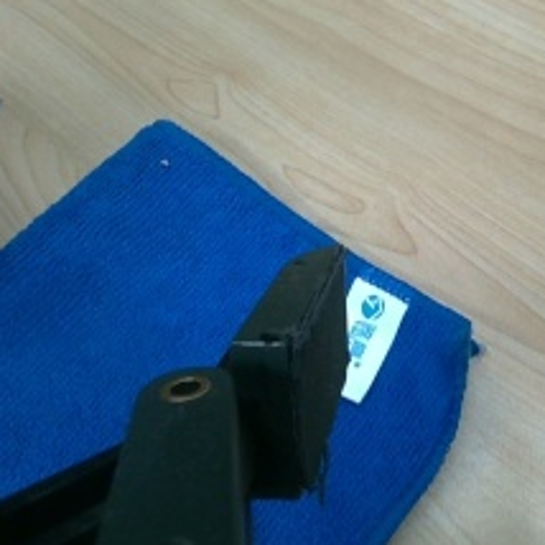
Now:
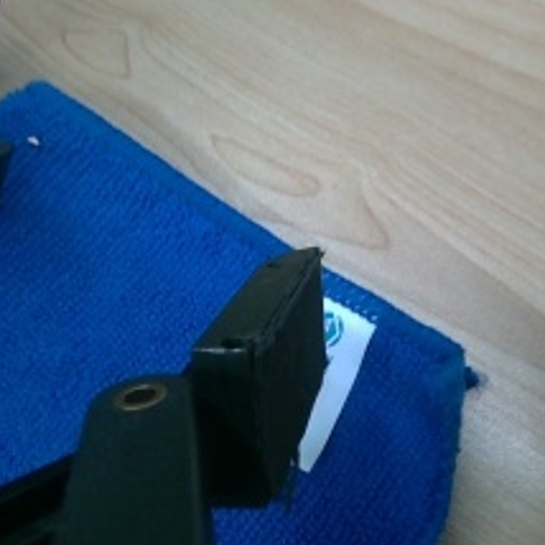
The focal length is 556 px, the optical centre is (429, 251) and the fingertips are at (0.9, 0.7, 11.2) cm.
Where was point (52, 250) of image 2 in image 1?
[171, 242]
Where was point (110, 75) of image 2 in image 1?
[205, 115]
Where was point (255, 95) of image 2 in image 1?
[316, 136]
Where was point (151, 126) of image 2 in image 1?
[235, 155]
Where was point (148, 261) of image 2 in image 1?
[240, 253]
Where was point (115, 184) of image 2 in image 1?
[220, 196]
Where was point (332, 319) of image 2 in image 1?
[376, 300]
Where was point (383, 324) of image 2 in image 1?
[413, 304]
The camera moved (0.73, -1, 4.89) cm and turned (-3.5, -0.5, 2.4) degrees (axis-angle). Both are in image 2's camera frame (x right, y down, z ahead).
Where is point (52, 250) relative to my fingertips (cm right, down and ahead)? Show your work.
Same point in image 1: (171, 242)
Lens distortion: small
With the camera's turn undone = (171, 242) rotated by (3.5, 0.5, -2.4) degrees = (175, 219)
Disparity in x = 175 − 52 = 123 px
Pixels from centre = 175 − 429 = -254 px
Depth = (focal length × move right − pixels from centre × move ahead) / disparity = (556 × 0.73 − (-254) × 4.89) / 123 = (405.88 − (-1242.06)) / 123 = 1647.94 / 123 = 13.4 cm
Right of the camera = (x − centre x) × depth / focal length = (52 − 429) × 13.4 / 556 = -9.1 cm
Down from the camera = (y − centre y) × depth / focal length = (250 − 251) × 13.4 / 556 = 0.0 cm
From the fingertips = (right, down, depth) − fingertips = (-9.1, 0.0, 13.4) − (0.9, 0.7, 11.2) = (-10.0, -0.7, 2.2) cm
If I closed now, would that point be between the fingertips? no
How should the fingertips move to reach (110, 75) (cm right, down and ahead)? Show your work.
Same point in image 1: (205, 115)
Lens distortion: small
With the camera's turn undone = (205, 115) rotated by (3.5, 0.5, -2.4) degrees = (201, 89)
Disparity in x = 201 − 110 = 91 px
Pixels from centre = 201 − 429 = -228 px
Depth = (focal length × move right − pixels from centre × move ahead) / disparity = (556 × 0.73 − (-228) × 4.89) / 91 = (405.88 − (-1114.92)) / 91 = 1520.8 / 91 = 16.7 cm
Right of the camera ≈ -9.7 cm
Down from the camera ≈ -5.4 cm
From the fingertips = (right, down, depth) − fingertips = (-9.7, -5.4, 16.7) − (0.9, 0.7, 11.2) = (-10.6, -6.1, 5.5) cm
If I closed now, would that point be between the fingertips? no
